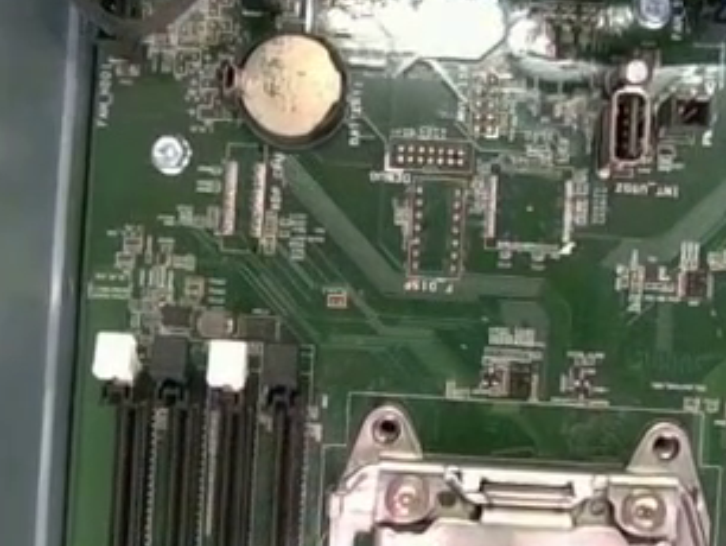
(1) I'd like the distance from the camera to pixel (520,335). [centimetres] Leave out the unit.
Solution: 18.6
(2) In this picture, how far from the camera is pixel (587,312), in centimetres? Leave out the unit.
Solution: 18.6
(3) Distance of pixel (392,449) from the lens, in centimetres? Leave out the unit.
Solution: 18.6
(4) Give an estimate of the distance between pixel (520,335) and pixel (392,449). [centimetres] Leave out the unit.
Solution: 3.4
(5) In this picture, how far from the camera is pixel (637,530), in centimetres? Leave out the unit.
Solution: 17.7
